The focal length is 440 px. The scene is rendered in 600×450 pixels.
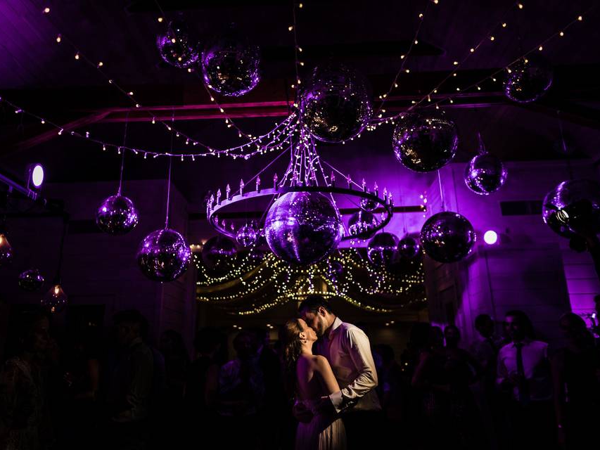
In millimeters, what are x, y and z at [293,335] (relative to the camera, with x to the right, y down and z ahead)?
(-39, 661, 2639)

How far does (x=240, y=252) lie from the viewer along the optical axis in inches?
329

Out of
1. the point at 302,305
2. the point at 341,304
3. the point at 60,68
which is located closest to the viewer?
the point at 302,305

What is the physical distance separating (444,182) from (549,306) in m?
2.80

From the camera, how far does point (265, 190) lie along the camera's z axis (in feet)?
9.78

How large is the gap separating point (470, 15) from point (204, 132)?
5000 mm

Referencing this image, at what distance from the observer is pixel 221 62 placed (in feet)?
8.37

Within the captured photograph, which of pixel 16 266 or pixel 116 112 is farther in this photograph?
pixel 16 266

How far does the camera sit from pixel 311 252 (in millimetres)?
2420

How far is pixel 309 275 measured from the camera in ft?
33.2

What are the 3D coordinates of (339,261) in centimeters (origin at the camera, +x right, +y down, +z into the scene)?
(80, 75, 896)

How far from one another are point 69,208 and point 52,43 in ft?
12.8

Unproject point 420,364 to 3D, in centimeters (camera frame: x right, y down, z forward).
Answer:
(101, 117, 368)

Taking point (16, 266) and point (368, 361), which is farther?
point (16, 266)

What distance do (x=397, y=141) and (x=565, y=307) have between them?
528 centimetres

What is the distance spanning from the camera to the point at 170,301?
7.94m

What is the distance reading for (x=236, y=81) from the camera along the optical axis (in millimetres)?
2611

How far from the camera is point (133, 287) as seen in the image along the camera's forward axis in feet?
25.1

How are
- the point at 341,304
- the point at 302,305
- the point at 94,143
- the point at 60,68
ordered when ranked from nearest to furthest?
the point at 302,305 < the point at 60,68 < the point at 94,143 < the point at 341,304

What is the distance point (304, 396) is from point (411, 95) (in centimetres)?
385

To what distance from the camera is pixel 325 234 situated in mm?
2387

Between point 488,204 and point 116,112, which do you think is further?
point 488,204

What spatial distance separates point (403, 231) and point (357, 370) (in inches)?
271
